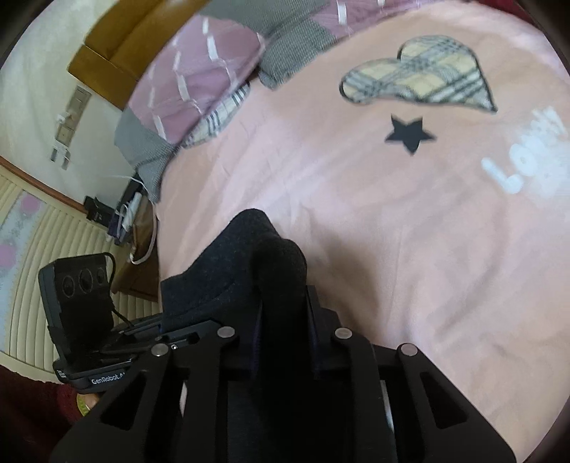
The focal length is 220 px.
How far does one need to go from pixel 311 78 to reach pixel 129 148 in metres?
0.478

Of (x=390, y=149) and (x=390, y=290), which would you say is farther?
(x=390, y=149)

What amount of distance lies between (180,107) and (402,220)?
1.558ft

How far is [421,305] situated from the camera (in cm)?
10.5

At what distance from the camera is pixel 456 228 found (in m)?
0.106

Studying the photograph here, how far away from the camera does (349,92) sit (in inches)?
8.24

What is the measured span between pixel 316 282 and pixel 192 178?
0.919 ft

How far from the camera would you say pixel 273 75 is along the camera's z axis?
13.06 inches

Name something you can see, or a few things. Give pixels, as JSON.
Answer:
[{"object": "wooden headboard", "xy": [117, 50]}]

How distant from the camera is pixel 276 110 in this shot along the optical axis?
0.906 ft

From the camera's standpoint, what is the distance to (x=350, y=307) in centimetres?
13.1

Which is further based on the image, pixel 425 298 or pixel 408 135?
pixel 408 135

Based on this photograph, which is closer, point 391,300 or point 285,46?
point 391,300

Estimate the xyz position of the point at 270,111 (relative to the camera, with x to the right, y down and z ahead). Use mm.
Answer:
(-18, -180, 284)

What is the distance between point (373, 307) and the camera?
0.122 m

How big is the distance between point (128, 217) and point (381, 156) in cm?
82.4

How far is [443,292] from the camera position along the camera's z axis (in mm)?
99

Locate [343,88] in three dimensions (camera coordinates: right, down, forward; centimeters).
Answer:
(7.4, -18.0, 21.9)
